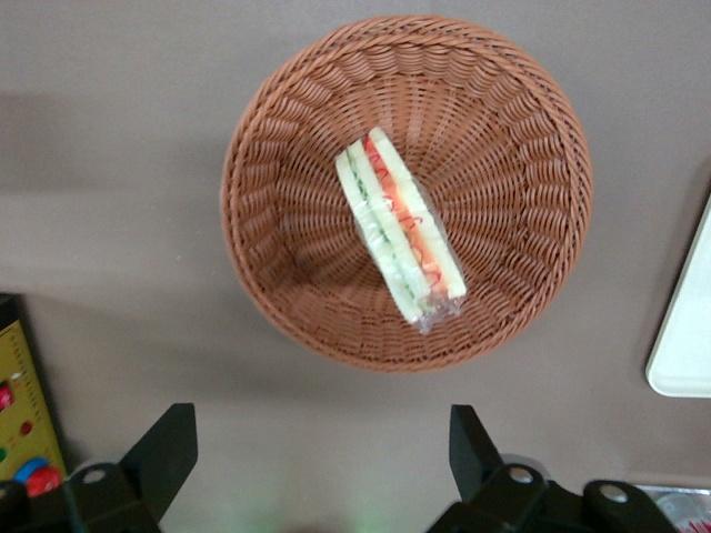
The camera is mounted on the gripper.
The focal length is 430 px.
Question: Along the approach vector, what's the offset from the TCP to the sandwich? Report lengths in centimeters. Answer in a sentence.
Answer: In the pointing direction, the distance still to close between the jaws and the sandwich is 15.5 centimetres.

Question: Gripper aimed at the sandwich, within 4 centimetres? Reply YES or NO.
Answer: NO

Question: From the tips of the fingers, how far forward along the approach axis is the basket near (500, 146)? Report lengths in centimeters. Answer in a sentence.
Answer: The fingertips would draw level with the basket after a forward move of 21.5 centimetres.

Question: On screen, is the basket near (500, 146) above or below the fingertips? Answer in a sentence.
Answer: In the photo, the basket near (500, 146) is above the fingertips.

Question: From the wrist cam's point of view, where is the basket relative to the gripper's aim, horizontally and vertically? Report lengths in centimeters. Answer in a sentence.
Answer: The lateral and vertical move bringing the gripper in line with the basket is 13.1 centimetres right and 12.3 centimetres up.

